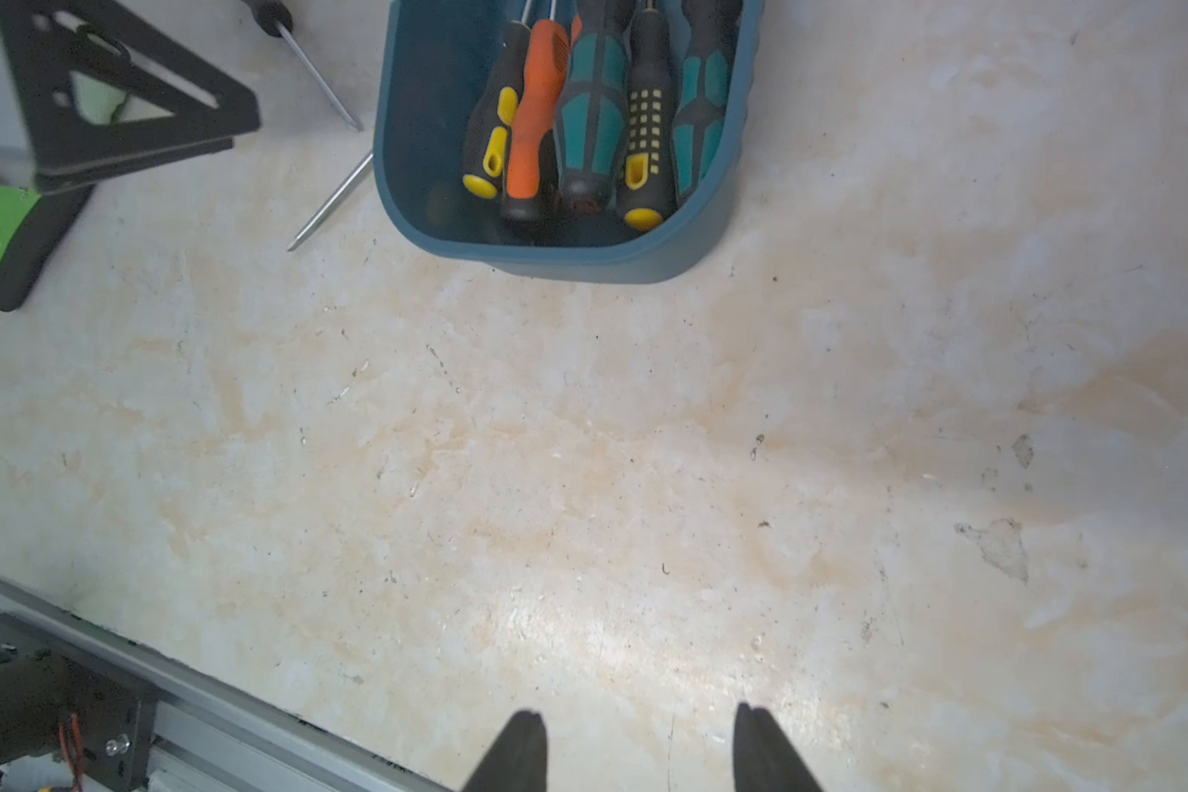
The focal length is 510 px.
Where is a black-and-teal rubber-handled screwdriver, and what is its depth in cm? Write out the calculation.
Position in the image: (593, 98)
Edges: (567, 77), (625, 81)
Size in the image = sqrt((625 - 567)^2 + (81 - 77)^2) = 58 px
Real size ≈ 2.4 cm
Distance from the camera = focal length * real size / size in the image = 510 * 2.4 / 58 = 21.1 cm
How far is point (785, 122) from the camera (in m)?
0.24
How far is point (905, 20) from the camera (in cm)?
22.1
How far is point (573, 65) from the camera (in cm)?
21.5
